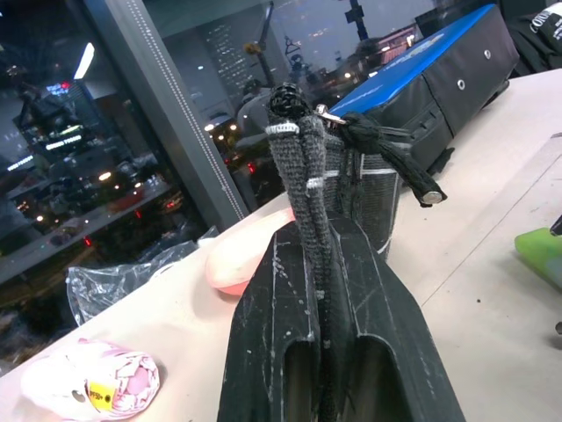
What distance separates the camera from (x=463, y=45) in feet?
1.360

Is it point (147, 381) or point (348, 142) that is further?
point (147, 381)

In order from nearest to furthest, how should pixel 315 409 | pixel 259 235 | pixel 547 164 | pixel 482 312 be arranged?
pixel 315 409, pixel 482 312, pixel 547 164, pixel 259 235

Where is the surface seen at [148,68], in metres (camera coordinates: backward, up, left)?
(-0.754, 0.317, 0.286)

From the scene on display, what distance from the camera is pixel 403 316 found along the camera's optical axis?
0.199ft

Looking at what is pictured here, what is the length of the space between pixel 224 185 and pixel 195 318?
46.0 cm

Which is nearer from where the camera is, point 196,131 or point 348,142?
point 348,142

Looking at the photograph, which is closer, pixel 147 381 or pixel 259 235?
pixel 147 381

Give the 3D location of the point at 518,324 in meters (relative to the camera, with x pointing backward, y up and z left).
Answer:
(-0.208, -0.067, -0.143)

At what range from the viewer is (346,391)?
62 millimetres

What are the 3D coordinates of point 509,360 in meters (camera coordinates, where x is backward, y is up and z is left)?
(-0.191, -0.081, -0.127)

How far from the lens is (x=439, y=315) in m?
0.241

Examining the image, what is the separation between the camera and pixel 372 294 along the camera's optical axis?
2.48 inches

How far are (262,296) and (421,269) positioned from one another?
26.1 centimetres

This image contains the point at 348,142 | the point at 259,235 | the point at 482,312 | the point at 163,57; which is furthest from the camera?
the point at 163,57

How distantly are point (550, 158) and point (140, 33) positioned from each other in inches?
30.26

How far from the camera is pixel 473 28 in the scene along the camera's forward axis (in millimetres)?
423

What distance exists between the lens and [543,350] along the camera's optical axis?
18.8 centimetres

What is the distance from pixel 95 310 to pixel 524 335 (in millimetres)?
760

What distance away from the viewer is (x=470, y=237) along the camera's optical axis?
0.994 ft

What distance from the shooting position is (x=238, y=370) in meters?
0.057

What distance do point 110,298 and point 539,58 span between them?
1011mm
